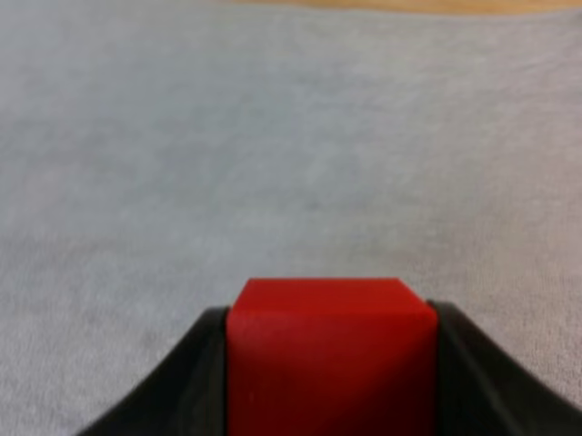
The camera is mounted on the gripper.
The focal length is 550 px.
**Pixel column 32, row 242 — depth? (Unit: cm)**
44.9 cm

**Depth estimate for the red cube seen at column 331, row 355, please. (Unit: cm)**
11.1 cm

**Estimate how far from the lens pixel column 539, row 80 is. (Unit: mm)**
481 mm

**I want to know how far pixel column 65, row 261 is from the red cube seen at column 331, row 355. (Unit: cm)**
38.4 cm

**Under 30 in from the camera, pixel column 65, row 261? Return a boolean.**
true

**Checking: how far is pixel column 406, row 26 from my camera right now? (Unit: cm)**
50.1 cm

